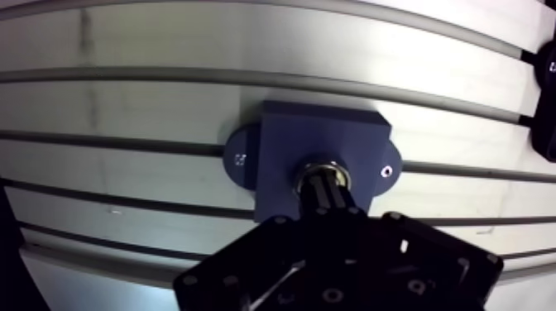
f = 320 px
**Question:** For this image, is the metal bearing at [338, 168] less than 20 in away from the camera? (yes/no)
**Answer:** yes

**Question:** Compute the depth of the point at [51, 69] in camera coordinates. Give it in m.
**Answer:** 0.185 m

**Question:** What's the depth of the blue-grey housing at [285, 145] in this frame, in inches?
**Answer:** 7.0 in

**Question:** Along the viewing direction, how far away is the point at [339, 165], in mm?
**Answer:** 177 mm

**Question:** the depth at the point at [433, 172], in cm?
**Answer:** 21.6 cm

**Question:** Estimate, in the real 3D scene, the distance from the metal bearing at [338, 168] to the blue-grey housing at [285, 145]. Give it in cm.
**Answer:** 3.3 cm

